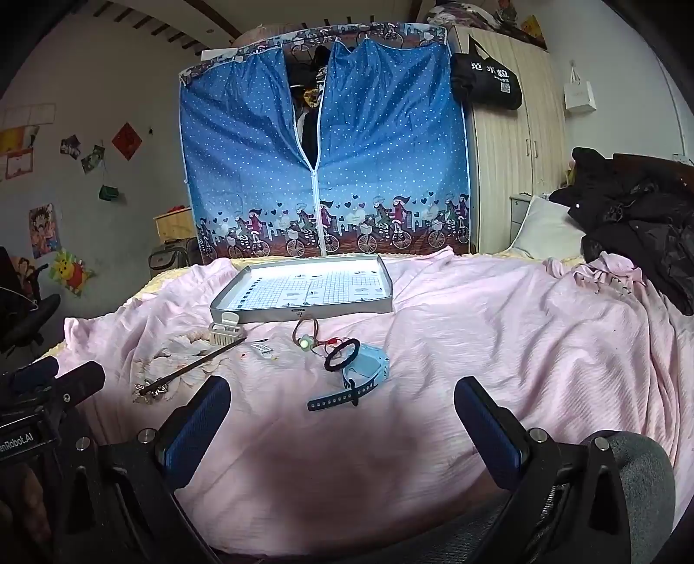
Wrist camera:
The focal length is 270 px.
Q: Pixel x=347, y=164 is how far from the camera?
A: ~114.2 cm
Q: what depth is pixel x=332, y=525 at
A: ~15.0 cm
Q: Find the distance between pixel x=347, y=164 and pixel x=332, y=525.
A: ~128.7 cm
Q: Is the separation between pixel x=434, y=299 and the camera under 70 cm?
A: yes
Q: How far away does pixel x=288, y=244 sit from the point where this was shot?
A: ~133.9 cm
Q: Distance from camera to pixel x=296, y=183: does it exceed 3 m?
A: no
